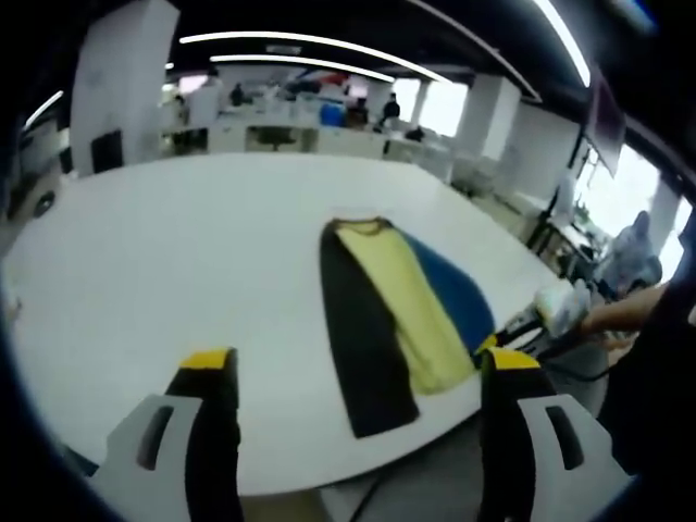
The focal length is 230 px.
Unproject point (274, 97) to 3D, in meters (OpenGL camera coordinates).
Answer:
(-2.065, 3.896, -4.537)

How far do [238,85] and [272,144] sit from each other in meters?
4.79

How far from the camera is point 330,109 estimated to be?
2183 mm

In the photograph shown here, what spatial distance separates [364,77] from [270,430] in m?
8.60

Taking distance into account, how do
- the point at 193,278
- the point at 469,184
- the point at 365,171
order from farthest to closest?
the point at 469,184
the point at 365,171
the point at 193,278

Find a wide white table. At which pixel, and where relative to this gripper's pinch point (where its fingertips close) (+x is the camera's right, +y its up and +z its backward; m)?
(163,273), offset (-0.351, 0.014, -0.187)

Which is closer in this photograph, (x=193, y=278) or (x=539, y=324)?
(x=539, y=324)

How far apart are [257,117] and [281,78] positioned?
17.562ft

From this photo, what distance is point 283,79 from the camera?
5.50m

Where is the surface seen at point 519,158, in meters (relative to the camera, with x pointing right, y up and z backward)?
(3.639, 2.148, -3.942)

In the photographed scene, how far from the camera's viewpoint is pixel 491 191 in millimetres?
3031

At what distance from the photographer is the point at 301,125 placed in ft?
6.87

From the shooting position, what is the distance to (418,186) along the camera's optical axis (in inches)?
39.07

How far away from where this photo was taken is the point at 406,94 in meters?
6.23

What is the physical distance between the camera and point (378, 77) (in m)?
6.20

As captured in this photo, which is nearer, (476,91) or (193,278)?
(193,278)

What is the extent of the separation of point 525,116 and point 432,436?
5934mm

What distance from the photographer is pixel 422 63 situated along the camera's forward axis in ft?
14.40
